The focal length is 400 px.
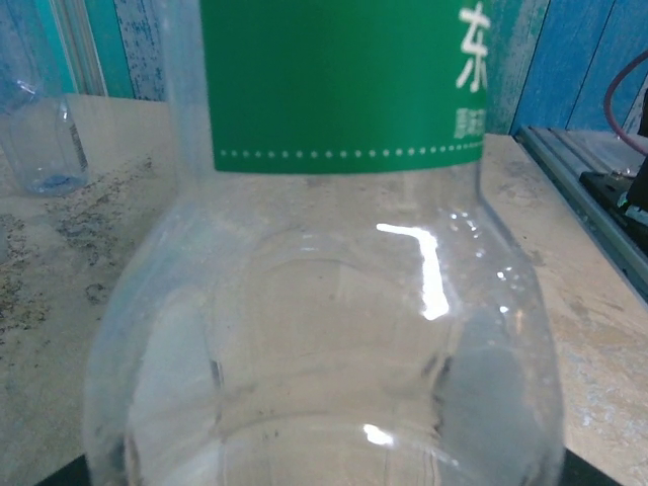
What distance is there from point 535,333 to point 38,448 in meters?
0.257

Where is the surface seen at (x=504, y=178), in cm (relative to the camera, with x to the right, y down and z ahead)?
(19.8, -7.2, 43.5)

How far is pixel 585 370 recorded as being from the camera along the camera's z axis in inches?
8.43

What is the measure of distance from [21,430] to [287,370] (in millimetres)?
118

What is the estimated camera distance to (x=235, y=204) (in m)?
0.300

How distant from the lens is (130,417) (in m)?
0.175

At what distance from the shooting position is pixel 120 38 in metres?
0.653

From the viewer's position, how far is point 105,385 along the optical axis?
7.45 inches

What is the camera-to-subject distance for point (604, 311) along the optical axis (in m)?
0.256

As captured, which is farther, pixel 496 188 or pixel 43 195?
pixel 496 188

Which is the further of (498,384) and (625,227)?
(625,227)

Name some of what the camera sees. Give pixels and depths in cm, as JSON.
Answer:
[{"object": "blue bottle", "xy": [41, 142], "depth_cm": 32.2}]

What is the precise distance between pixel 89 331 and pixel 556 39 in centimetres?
65.7

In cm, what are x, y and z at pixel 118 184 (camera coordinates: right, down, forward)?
(-19.7, -5.6, 37.4)

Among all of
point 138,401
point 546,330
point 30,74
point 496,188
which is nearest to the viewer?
point 138,401

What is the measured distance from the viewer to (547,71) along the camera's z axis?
1.888ft

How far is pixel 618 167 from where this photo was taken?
47.6 centimetres

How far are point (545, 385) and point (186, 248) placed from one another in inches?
9.27
